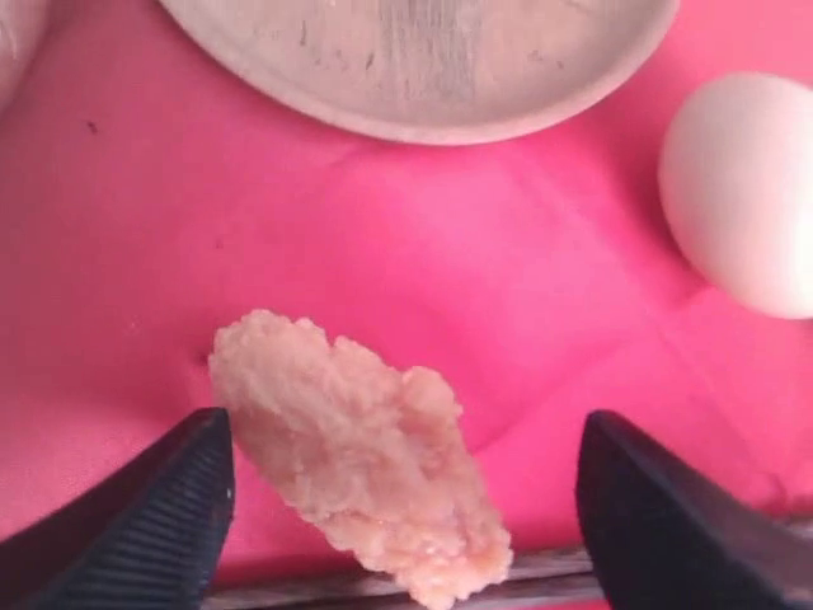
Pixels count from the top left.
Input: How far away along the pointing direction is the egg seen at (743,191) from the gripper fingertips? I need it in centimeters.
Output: Around 3.0 cm to go.
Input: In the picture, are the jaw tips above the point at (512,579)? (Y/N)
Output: Y.
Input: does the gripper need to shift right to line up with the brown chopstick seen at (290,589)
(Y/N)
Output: N.
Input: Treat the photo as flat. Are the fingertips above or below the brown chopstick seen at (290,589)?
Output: In the photo, the fingertips are above the brown chopstick seen at (290,589).
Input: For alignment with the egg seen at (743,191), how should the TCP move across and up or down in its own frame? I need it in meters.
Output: You'd move 0.071 m right and 0.044 m up.
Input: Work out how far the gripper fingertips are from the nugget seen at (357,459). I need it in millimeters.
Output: About 15 mm.
